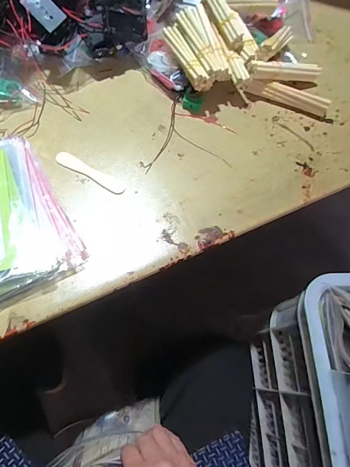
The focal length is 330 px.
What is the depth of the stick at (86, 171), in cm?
37.9
